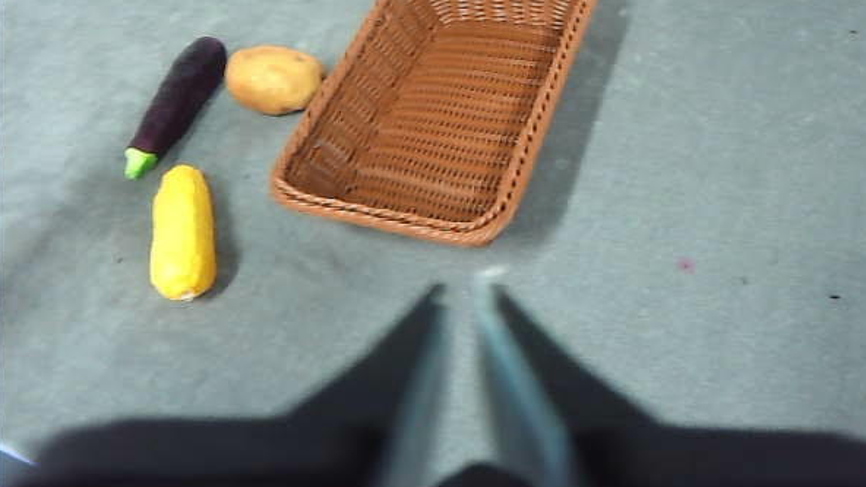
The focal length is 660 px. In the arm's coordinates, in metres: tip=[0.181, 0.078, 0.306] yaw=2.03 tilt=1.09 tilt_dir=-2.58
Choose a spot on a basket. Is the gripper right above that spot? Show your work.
Basket: pixel (448, 97)
Spot straight below the gripper: below the picture
Error right in the picture ≈ -0.073 m
Error up in the picture ≈ 0.345 m
Picture right, in the arm's axes = (cos(yaw), sin(yaw)) = (cos(2.03), sin(2.03)) = (-0.443, 0.896)
Picture up, in the arm's axes = (-sin(yaw), cos(yaw)) = (-0.896, -0.443)
Move = error right × picture right + error up × picture up = -0.073 × (-0.443, 0.896) + 0.345 × (-0.896, -0.443) = (-0.277, -0.218) m
New position = tip + move = (0.181, 0.078) + (-0.277, -0.218) = (-0.096, -0.140) m
Distance to move = √((-0.277)² + (-0.218)²) = 0.352 m
Lined up (within 0.02 m)? 0.352 ≥ 0.02, so no
